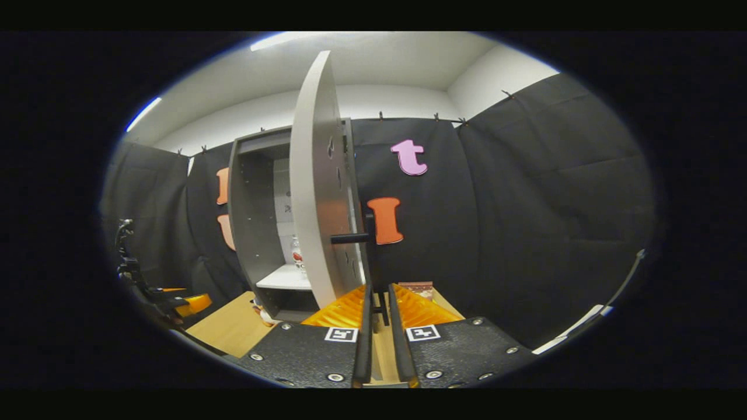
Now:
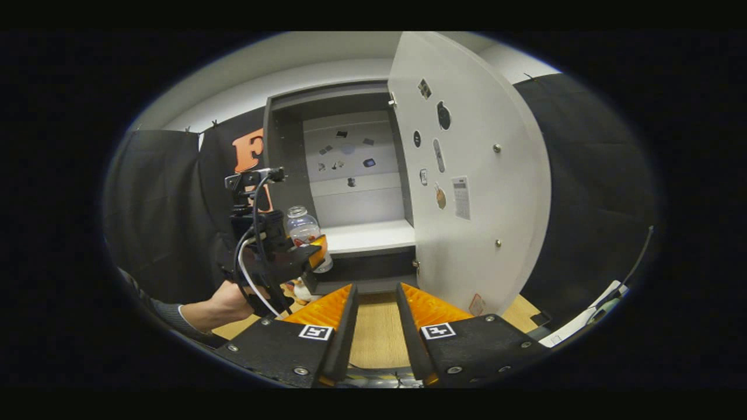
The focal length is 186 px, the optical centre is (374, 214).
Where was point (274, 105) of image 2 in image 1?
[240, 148]
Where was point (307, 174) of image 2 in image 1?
[275, 215]
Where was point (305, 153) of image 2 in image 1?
[273, 193]
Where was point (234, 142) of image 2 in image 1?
[218, 173]
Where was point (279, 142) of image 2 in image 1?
[243, 185]
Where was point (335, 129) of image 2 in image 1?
hidden
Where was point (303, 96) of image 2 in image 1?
[263, 142]
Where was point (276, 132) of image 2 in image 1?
[241, 176]
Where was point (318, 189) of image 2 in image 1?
[284, 228]
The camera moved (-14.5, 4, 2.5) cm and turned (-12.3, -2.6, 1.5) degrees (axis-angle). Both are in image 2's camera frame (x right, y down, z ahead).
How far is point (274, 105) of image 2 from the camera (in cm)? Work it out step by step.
Match in image 1: (240, 148)
Lens distortion: too large to triangulate
Depth: about 42.1 cm
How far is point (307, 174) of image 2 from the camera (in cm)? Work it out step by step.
Match in image 1: (275, 215)
Lens distortion: too large to triangulate
Depth: about 79.6 cm
